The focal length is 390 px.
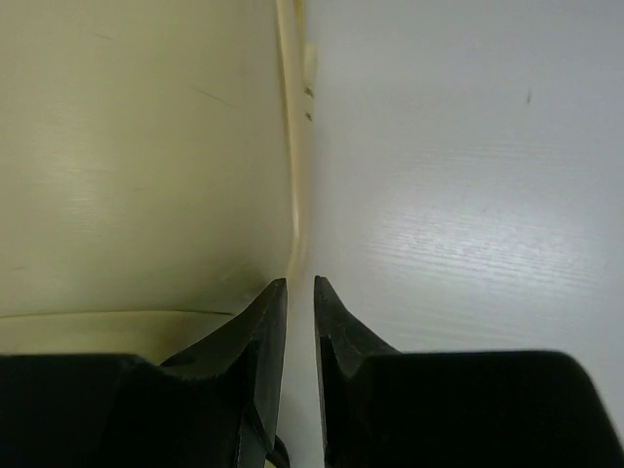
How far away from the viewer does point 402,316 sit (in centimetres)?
25.6

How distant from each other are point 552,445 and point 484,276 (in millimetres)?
240

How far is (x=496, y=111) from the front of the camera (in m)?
0.265

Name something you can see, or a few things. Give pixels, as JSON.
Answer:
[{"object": "shell", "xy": [137, 157]}]

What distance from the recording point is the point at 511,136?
0.852 ft

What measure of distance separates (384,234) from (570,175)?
0.126 metres

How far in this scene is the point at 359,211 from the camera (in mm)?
270

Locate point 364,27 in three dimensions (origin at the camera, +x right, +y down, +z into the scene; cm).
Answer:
(4.0, -16.5, 30.3)

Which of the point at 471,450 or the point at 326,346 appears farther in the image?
the point at 326,346

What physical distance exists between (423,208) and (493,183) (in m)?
0.049

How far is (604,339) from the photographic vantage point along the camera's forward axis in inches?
9.30

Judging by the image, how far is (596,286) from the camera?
0.781 ft

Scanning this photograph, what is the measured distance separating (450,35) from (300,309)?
23.0 centimetres

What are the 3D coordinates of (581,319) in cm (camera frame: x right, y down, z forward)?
(16.7, 5.2, 23.8)

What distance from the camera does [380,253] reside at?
0.859ft

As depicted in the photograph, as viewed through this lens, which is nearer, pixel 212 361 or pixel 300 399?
pixel 212 361

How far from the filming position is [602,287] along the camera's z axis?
0.238 meters

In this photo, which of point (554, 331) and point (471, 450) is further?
point (554, 331)
